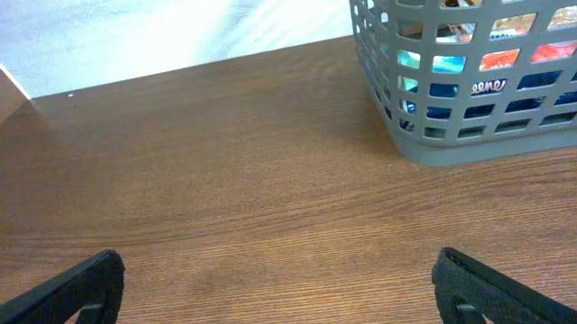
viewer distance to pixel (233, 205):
30 cm
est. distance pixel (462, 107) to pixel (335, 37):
40 cm
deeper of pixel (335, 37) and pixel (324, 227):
Pixel (335, 37)
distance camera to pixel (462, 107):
23 cm
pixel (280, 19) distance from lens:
54 cm
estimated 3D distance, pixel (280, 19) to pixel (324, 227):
43 cm
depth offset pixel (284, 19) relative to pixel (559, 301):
35 cm
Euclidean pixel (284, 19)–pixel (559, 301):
54 cm
